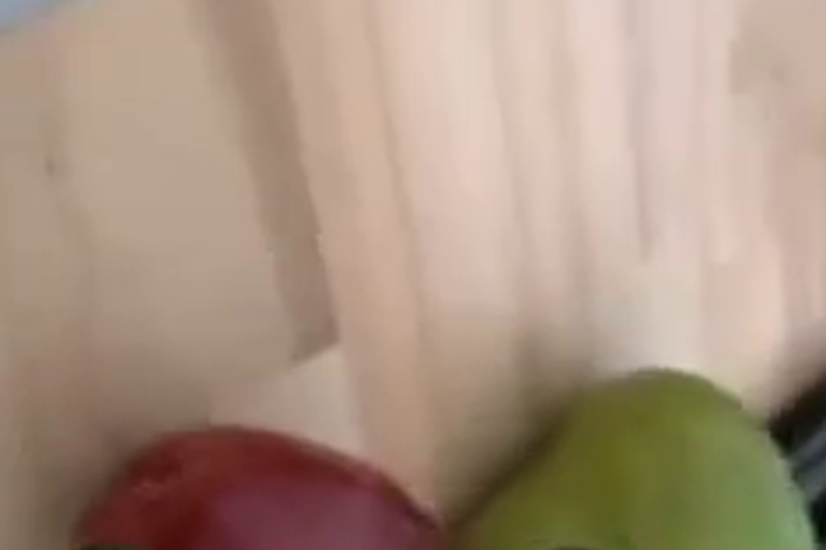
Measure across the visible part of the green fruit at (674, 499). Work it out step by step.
Actual size ≈ 8.7 cm
Edges: (481, 497), (807, 502)
Apparent size = √((807 − 481)² + (502 − 497)²) = 326 px
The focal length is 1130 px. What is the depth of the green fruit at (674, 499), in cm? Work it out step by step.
Depth = focal length × actual size / apparent size = 1130 × 8.7 / 326 = 30.2 cm
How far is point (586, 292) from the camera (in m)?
0.33
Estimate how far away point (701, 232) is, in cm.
35.1
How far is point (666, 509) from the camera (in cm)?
29.6
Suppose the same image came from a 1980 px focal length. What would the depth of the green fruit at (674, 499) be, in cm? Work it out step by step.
Depth = focal length × actual size / apparent size = 1980 × 8.7 / 326 = 52.8 cm
